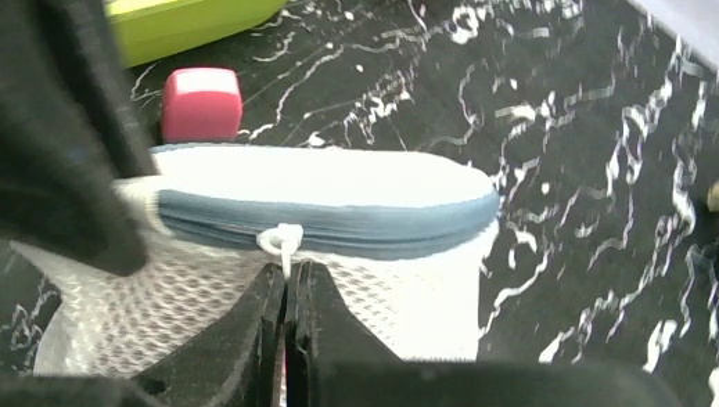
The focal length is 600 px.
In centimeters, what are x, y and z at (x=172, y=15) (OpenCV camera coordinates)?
(-10.0, -10.0, 31.4)

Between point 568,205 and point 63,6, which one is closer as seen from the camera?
point 63,6

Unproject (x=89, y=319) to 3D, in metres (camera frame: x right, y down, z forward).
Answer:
(-0.069, 0.029, 0.148)

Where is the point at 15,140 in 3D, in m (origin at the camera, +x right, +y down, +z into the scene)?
(-0.060, -0.011, 0.100)

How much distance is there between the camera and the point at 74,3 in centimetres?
10.2

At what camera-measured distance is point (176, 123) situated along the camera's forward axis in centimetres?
32.6

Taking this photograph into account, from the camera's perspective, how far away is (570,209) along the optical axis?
0.428m

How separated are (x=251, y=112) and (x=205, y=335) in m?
0.297

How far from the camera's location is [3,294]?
0.921 feet

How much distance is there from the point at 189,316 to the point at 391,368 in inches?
4.72

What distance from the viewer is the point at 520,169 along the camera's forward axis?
0.430 m

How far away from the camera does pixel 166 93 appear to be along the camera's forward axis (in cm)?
31.6

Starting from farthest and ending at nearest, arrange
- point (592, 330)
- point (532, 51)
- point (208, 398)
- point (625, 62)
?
point (625, 62) → point (532, 51) → point (592, 330) → point (208, 398)

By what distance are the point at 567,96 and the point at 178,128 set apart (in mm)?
307

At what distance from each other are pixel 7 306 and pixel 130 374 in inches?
6.84

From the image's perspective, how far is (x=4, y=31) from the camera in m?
0.083

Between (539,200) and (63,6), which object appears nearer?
(63,6)

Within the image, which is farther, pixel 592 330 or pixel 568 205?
pixel 568 205

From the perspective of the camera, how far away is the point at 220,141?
1.149ft

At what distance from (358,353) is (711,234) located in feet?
1.506

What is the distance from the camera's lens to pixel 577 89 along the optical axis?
48.9cm

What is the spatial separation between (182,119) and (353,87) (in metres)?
0.134

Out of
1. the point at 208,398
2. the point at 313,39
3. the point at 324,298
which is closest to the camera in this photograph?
the point at 208,398
